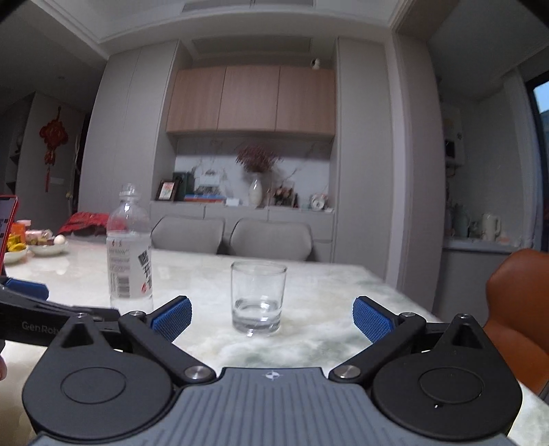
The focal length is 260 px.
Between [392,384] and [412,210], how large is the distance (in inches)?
58.11

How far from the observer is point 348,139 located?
60.38 inches

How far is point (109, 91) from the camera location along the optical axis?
155.4cm

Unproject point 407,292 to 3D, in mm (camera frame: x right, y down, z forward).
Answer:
(791, 326, 1345)

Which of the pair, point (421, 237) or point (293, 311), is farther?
point (421, 237)

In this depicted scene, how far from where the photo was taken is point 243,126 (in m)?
1.653

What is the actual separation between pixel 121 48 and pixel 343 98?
1.929m

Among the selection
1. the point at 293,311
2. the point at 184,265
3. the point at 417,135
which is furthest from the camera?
the point at 417,135

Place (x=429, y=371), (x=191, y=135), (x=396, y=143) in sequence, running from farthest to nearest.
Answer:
(x=191, y=135), (x=396, y=143), (x=429, y=371)

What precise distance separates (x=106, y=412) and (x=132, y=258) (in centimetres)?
26.3

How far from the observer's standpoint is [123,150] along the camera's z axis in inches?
62.39

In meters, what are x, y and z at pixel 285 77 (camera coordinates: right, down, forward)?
(0.086, -1.159, 1.603)

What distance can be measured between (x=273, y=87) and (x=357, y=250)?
4.165 feet

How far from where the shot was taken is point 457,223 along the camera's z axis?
1707 mm

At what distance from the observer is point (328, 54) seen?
1707mm

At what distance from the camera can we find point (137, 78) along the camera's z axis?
1542 millimetres

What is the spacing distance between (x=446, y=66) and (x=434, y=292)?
1855mm

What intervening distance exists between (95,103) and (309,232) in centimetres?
203.6

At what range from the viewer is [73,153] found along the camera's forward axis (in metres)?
2.498

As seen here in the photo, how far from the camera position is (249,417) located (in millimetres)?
42

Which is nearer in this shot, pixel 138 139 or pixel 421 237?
pixel 421 237

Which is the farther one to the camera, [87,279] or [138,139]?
[138,139]

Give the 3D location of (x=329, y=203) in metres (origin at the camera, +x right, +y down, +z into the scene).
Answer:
(0.389, -0.235, 1.762)
